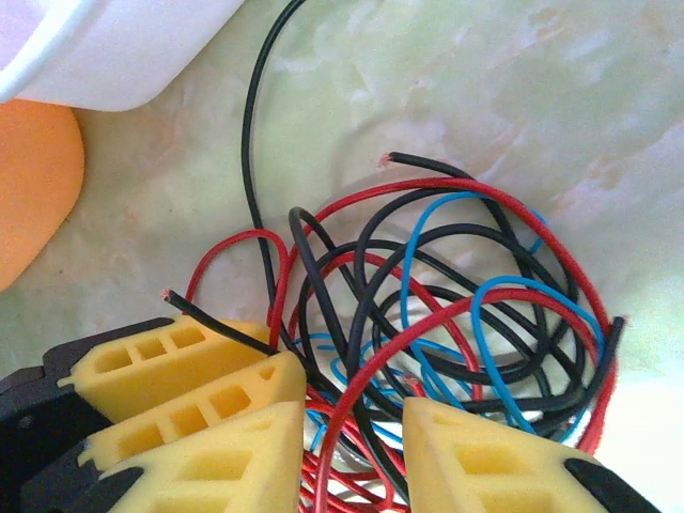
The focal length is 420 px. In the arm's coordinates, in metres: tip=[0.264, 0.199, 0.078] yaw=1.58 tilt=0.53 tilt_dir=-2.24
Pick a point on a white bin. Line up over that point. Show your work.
White bin: at (89, 53)
Spot straight below the gripper: (417, 347)
Error right in the image ≈ -0.092 m
Error up in the image ≈ 0.098 m
Image right, in the arm's axes = (cos(yaw), sin(yaw)) = (cos(1.58), sin(1.58)) = (-0.009, 1.000)
Image up, in the arm's axes = (-sin(yaw), cos(yaw)) = (-1.000, -0.009)
Move = error right × image right + error up × image up = -0.092 × (-0.009, 1.000) + 0.098 × (-1.000, -0.009) = (-0.097, -0.093) m
New position = tip + move = (0.264, 0.199) + (-0.097, -0.093) = (0.167, 0.106) m
Length of the move = √((-0.097)² + (-0.093)²) = 0.134 m
Lined up to begin with (within 0.02 m)? 0.134 ≥ 0.02, so no
